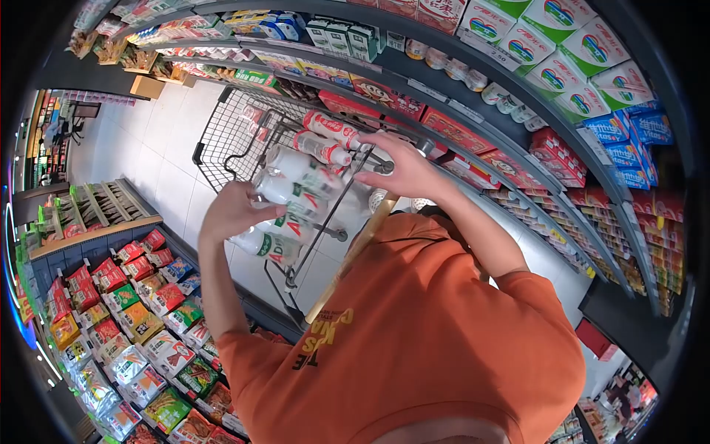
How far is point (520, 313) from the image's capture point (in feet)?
0.677

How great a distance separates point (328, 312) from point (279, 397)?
156 mm

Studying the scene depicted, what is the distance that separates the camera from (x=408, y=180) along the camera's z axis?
0.319 m

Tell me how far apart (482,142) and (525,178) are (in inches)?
9.72

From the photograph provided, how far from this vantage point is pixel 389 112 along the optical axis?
2.741ft

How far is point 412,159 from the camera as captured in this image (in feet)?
1.023

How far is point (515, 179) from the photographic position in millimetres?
735

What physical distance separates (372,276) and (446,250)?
5.79 inches

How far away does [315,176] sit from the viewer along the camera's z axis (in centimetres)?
36.2

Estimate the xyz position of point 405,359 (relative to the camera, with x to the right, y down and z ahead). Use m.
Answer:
(0.054, 0.133, 0.199)

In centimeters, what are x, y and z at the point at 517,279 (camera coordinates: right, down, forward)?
(28.0, 8.8, 30.7)

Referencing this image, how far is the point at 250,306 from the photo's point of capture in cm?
151.8

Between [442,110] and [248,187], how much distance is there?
56.9cm

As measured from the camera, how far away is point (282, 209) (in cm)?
35.5

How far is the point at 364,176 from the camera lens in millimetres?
330

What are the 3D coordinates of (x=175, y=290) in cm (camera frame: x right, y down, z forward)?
(-130.0, 46.7, 126.4)

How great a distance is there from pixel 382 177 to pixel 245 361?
0.335 metres

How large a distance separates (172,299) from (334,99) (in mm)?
1614
